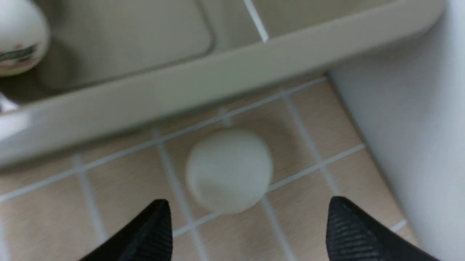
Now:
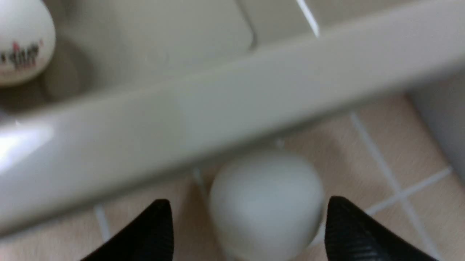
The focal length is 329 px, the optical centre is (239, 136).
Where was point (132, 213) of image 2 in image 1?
[108, 176]
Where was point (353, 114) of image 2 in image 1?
[288, 102]
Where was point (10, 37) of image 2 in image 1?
[12, 40]
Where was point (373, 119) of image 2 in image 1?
[304, 106]
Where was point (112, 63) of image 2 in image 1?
[92, 58]
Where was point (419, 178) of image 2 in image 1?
[337, 152]
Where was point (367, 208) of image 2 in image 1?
[294, 174]
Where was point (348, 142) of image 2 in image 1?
[283, 124]
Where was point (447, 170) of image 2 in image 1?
[361, 146]
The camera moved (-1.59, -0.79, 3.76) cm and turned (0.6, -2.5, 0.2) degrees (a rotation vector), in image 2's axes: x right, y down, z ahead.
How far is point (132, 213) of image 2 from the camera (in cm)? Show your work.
Match in image 1: (108, 176)
Lens distortion: small
Corrected for the turn = (108, 176) rotated by (-0.6, 2.5, -0.2) degrees = (124, 179)
Shift in y = 179 - 213 = -34 px
Pixels from centre = 179 - 136 = 43 px
Depth = (focal length * move down - pixels from centre * move ahead) / shift = (329 * (-0.79) - 43 * 3.76) / (-34) = (-259.91 - 161.68) / (-34) = -421.59 / (-34) = 12.4 cm
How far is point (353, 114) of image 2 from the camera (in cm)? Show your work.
Match in image 1: (288, 102)
Lens distortion: small
Corrected for the turn = (288, 102) rotated by (-0.6, 2.5, -0.2) degrees = (303, 105)
Shift in x = 303 - 353 = -50 px
Pixels from centre = 303 - 239 = 64 px
Depth = (focal length * move right - pixels from centre * move ahead) / shift = (329 * (-1.59) - 64 * 3.76) / (-50) = (-523.11 - 240.64) / (-50) = -763.75 / (-50) = 15.3 cm
